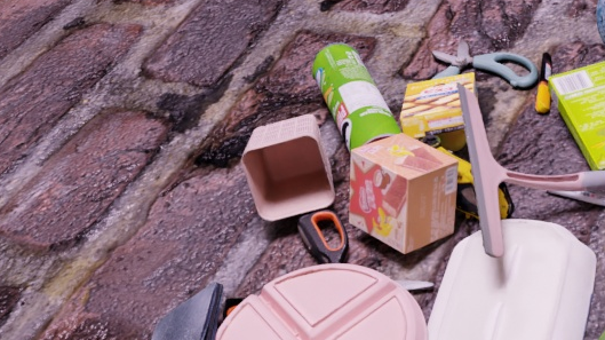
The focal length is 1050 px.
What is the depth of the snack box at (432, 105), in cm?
126.9
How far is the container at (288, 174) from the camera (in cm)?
122.9
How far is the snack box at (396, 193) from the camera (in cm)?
115.2
